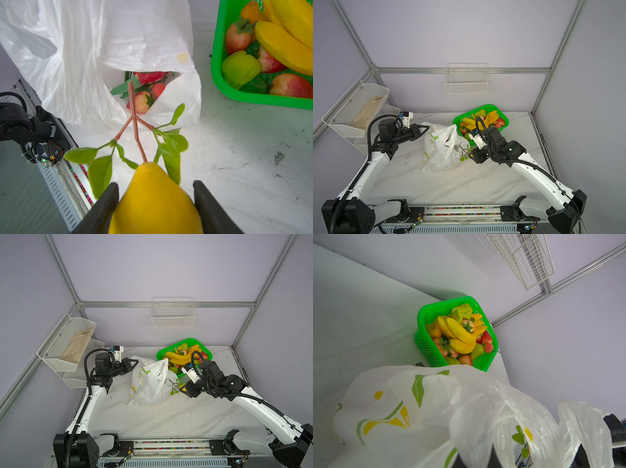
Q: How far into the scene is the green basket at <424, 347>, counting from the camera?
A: 38.2 centimetres
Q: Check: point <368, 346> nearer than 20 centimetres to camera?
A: no
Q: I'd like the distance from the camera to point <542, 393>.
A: 75.9 centimetres
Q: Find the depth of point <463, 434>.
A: 7.8 centimetres
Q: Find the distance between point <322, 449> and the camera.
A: 22.5 centimetres
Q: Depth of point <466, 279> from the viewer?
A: 53.3 centimetres
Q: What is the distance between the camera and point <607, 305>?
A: 59.1 centimetres
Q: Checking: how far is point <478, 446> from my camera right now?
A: 6.7 centimetres
